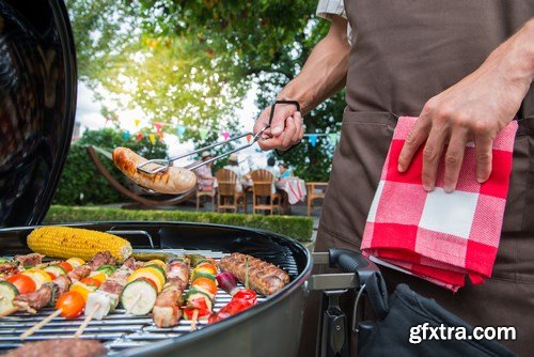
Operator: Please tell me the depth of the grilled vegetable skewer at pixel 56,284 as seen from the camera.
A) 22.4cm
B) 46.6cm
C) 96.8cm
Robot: C
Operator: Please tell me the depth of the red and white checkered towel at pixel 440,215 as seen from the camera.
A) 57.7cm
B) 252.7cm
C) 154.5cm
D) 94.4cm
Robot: D
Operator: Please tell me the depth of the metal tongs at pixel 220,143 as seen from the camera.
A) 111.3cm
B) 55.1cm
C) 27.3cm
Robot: A
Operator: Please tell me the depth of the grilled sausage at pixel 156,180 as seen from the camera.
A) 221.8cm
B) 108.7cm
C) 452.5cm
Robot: B
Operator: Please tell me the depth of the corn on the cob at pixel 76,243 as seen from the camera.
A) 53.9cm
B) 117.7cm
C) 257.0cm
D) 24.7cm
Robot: B
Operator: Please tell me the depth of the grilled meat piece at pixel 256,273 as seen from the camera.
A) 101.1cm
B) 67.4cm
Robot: A
